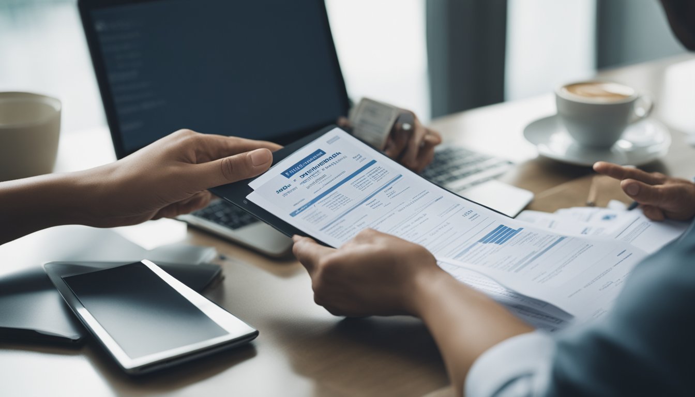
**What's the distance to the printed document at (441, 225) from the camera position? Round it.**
0.70 m

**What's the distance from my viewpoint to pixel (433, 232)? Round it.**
0.69 m

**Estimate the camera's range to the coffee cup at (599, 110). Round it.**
0.89 m

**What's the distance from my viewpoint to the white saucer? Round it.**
0.92 m

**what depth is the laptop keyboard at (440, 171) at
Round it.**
0.91 m

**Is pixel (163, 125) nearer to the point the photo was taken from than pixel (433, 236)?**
no

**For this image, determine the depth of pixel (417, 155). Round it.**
0.90 m

